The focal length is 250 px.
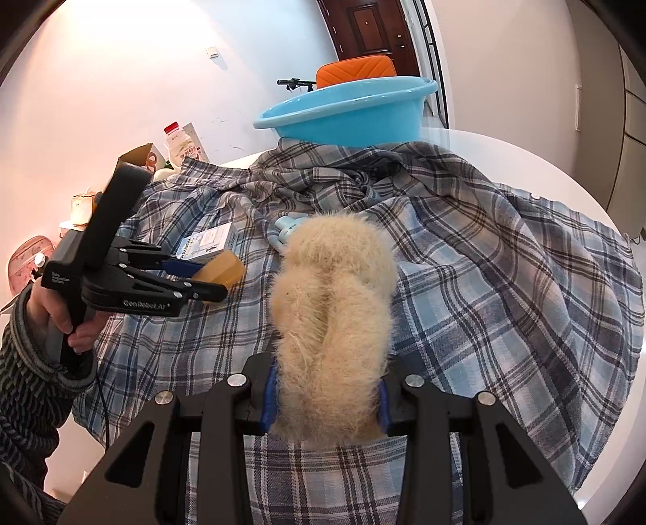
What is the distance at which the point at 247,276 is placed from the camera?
23.9 centimetres

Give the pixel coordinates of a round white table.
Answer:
(525, 161)

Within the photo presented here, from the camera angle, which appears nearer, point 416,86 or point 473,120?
point 416,86

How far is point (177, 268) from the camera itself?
226mm

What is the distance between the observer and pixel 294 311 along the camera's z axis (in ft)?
0.346

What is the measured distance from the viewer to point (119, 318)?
0.264 meters

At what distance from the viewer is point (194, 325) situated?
21.8cm

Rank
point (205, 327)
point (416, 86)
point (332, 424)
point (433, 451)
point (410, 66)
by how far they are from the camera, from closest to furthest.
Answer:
point (433, 451), point (332, 424), point (205, 327), point (416, 86), point (410, 66)

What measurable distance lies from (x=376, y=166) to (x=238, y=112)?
1.310 meters

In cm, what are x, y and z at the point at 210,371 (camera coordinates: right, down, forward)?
(-9.0, 8.2, 17.6)

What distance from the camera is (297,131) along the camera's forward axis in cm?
25.9

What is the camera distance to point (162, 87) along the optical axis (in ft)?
2.297

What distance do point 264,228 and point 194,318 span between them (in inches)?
4.79

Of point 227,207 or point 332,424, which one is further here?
point 227,207

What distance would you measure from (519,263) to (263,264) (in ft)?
0.742

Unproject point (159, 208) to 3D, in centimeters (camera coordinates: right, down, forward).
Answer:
(-30.6, -11.8, 39.0)

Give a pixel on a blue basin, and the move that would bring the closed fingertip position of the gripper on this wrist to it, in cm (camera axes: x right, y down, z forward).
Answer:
[351,111], offset (3.1, -20.4, 9.3)

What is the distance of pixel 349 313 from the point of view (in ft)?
0.306

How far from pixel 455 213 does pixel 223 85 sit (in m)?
1.419

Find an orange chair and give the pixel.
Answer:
(355,68)
